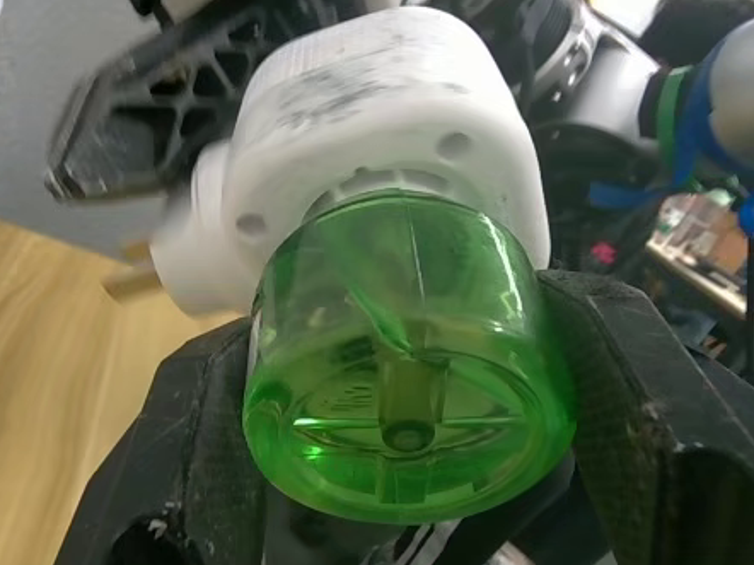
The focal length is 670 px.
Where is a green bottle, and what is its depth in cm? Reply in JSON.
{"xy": [410, 386], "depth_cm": 8.1}
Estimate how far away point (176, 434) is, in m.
0.07
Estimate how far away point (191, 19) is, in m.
0.14
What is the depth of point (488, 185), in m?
0.10
